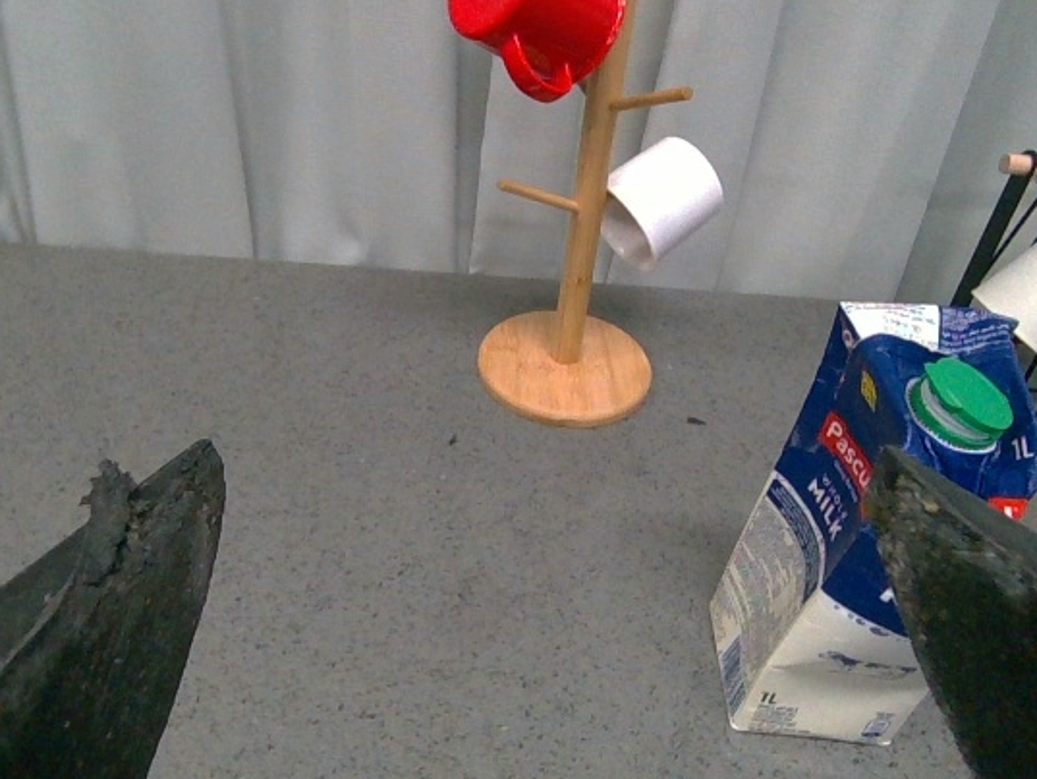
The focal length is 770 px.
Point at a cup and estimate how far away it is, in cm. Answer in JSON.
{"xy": [665, 192], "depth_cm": 50.2}
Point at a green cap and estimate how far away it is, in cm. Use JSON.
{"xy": [960, 404], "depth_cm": 25.6}
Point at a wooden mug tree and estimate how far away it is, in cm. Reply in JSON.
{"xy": [560, 366], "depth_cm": 57.8}
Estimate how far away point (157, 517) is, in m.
0.081
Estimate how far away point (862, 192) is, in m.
0.648
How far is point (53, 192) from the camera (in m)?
0.683
